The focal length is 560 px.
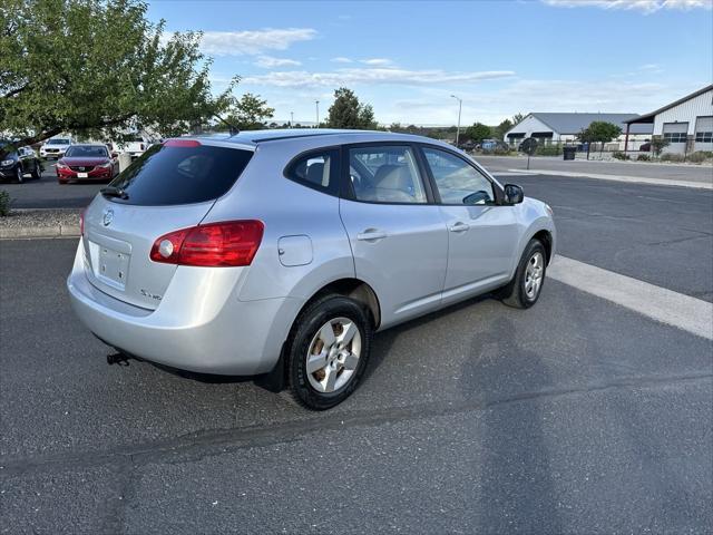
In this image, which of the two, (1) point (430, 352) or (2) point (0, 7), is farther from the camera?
(2) point (0, 7)

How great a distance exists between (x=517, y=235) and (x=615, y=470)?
2558mm

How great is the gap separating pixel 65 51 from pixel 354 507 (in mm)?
8942

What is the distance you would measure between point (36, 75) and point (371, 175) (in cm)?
753

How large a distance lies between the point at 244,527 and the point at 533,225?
3921mm

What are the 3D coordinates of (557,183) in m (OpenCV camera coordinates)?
(8.46, -3.54, 23.75)

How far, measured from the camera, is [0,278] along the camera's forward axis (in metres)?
6.64

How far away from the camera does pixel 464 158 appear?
4.80 m

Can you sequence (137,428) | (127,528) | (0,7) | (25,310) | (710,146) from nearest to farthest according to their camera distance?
(127,528) < (137,428) < (25,310) < (0,7) < (710,146)

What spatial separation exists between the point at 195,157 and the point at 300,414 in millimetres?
1721

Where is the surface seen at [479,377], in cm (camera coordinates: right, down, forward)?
(90, 80, 414)

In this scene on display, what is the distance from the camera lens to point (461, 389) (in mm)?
3955

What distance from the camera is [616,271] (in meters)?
7.53

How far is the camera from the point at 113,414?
3.51 m

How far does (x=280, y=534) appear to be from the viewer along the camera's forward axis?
98.9 inches

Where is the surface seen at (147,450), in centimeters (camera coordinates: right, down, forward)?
(-116, 102, 313)

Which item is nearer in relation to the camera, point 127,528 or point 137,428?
point 127,528

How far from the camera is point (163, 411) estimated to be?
3562 millimetres

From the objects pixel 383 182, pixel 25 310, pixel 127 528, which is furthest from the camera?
pixel 25 310

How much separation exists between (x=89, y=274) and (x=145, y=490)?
1.53 metres

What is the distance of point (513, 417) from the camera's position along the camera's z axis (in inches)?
140

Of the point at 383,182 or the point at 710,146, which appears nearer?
the point at 383,182

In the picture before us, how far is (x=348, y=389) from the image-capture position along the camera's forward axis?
3.73 m
